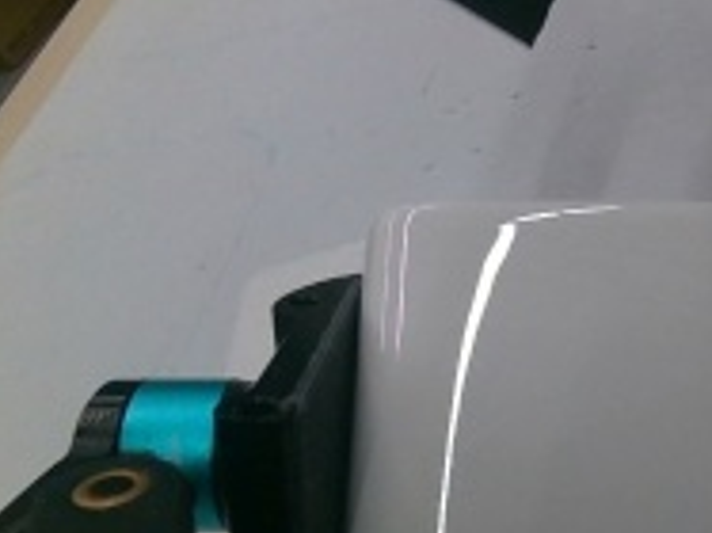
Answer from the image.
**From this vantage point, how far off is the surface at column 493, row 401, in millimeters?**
84 millimeters

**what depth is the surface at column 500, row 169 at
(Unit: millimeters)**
291 millimeters

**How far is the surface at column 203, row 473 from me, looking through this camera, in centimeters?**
7.8 centimeters

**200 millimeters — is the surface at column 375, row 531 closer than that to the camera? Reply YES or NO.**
YES

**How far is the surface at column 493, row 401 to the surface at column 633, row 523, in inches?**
0.7 inches

